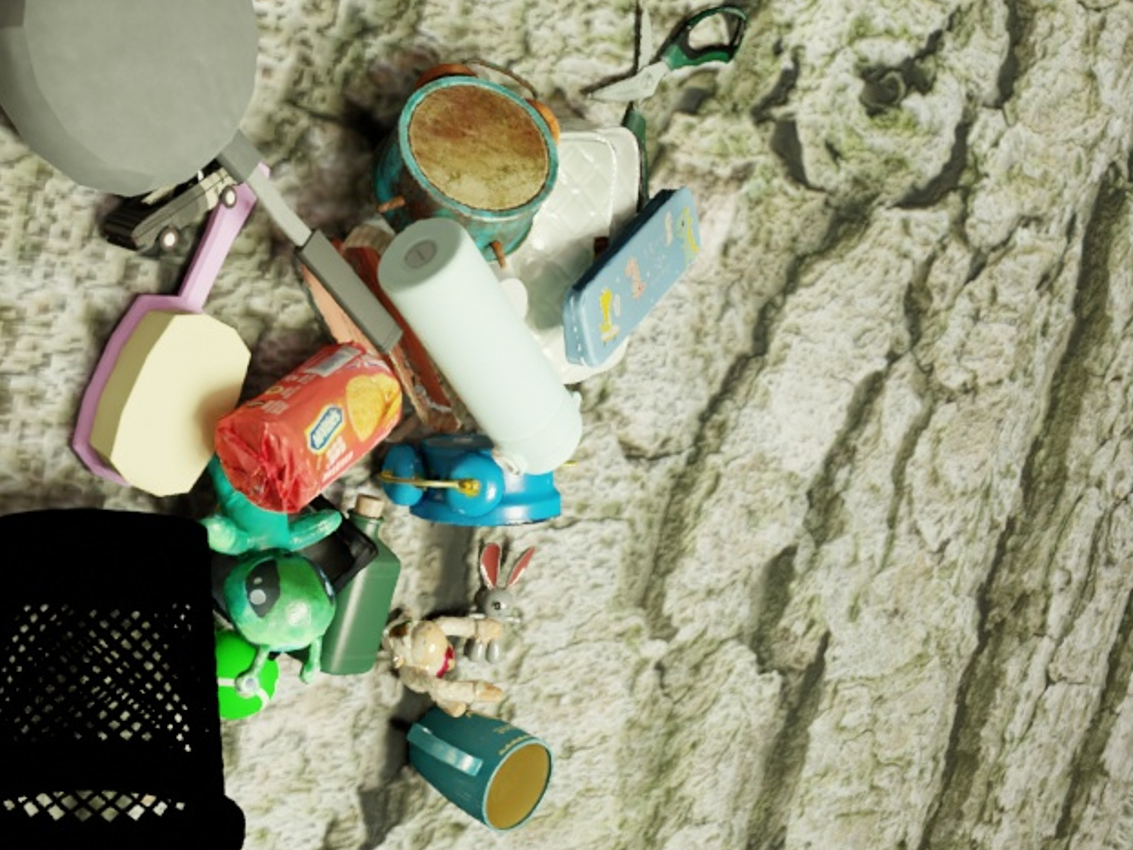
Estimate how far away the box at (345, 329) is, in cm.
119.2
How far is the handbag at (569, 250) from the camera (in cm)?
125.9
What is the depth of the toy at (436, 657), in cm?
134.9
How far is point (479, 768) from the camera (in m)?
1.346
